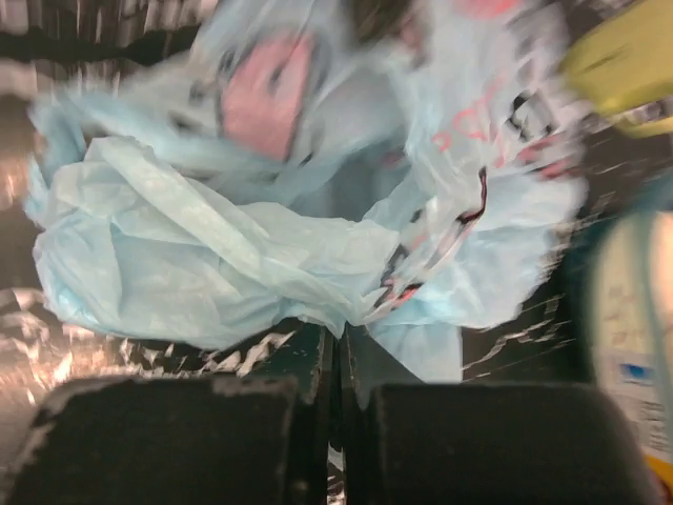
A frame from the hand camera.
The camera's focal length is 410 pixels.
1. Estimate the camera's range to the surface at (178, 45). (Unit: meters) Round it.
Approximately 0.23m.
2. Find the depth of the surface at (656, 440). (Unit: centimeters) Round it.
It's roughly 30cm from the lens.
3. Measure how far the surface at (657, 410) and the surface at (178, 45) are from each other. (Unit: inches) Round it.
16in or so.
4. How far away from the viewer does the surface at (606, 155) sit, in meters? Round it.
Its depth is about 0.41m.
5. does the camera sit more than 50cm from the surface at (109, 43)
no
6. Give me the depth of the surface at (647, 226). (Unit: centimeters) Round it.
The depth is 28cm.
